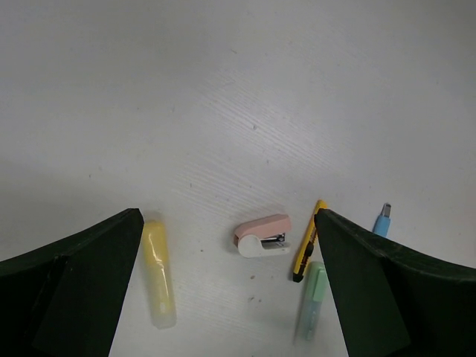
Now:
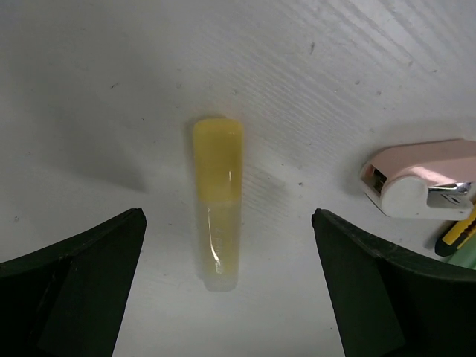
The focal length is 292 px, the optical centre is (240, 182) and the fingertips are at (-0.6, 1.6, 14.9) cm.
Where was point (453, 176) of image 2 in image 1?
[271, 231]
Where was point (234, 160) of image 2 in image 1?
[163, 244]
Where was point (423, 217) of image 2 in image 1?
[264, 255]
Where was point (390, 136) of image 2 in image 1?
[241, 218]
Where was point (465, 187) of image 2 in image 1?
[281, 236]
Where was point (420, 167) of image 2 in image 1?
[253, 230]
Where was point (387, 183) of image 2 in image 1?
[238, 240]
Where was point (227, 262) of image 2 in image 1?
[167, 304]
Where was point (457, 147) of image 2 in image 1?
[273, 218]
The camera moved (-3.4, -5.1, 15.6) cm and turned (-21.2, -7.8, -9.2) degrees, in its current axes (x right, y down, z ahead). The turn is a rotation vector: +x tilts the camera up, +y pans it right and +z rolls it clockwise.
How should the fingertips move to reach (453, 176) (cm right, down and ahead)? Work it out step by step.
Same point in image 1: (271, 231)
Lens distortion: small
Corrected for the turn = (271, 231) rotated by (21.2, 7.8, 9.2) degrees = (313, 130)
Shift in x = 313 − 453 = -140 px
Pixels from centre = 313 − 240 = 73 px
Depth = (focal length × move right − pixels from centre × move ahead) ÷ shift = (292 × (-3.4) − 73 × 15.6) ÷ (-140) = (-992.8 − 1138.8) ÷ (-140) = -2131.6 ÷ (-140) = 15.2 cm
Right of the camera ≈ 11.3 cm
Down from the camera ≈ -0.3 cm
Offset = (right, down, depth) − fingertips = (11.3, -0.3, 15.2) − (-0.6, 1.6, 14.9) = (11.9, -1.9, 0.3) cm
Between the fingers? no
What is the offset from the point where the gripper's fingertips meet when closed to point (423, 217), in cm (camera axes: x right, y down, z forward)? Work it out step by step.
Same point in image 1: (264, 255)
Lens distortion: small
Corrected for the turn = (264, 255) rotated by (21.2, 7.8, 9.2) degrees = (301, 152)
Shift in x = 301 − 423 = -122 px
Pixels from centre = 301 − 240 = 61 px
Depth = (focal length × move right − pixels from centre × move ahead) ÷ shift = (292 × (-3.4) − 61 × 15.6) ÷ (-122) = (-992.8 − 951.6) ÷ (-122) = -1944.4 ÷ (-122) = 15.9 cm
Right of the camera = (x − centre x) × depth ÷ focal length = (423 − 240) × 15.9 ÷ 292 = 10.0 cm
Down from the camera = (y − centre y) × depth ÷ focal length = (217 − 182) × 15.9 ÷ 292 = 1.9 cm
Offset = (right, down, depth) − fingertips = (10.0, 1.9, 15.9) − (-0.6, 1.6, 14.9) = (10.6, 0.3, 1.0) cm
Between the fingers? no
